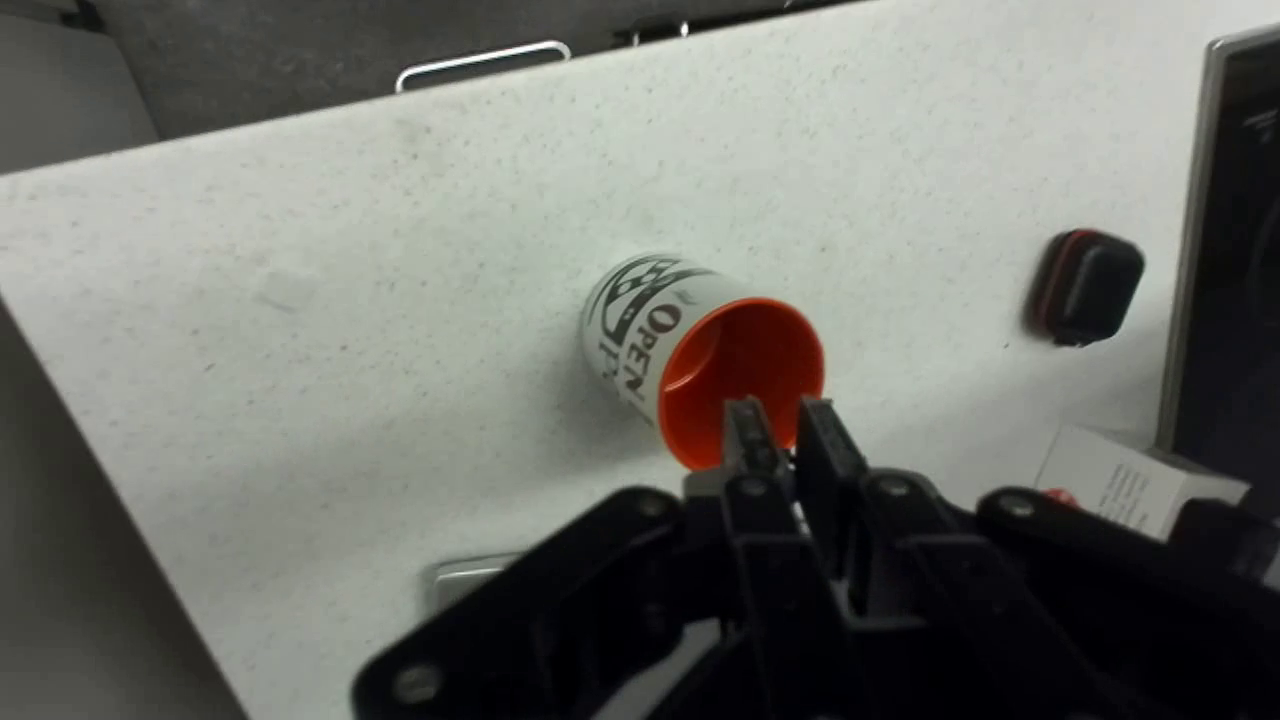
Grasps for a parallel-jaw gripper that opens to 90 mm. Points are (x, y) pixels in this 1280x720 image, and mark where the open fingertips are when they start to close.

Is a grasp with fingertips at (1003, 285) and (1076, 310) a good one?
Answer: No

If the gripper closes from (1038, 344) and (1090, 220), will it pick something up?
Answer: Yes

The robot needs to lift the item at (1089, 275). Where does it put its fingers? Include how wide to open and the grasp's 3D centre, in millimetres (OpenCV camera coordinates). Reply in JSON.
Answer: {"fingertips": [[1045, 347], [1103, 226]], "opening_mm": 90, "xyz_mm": [302, -51, 514]}

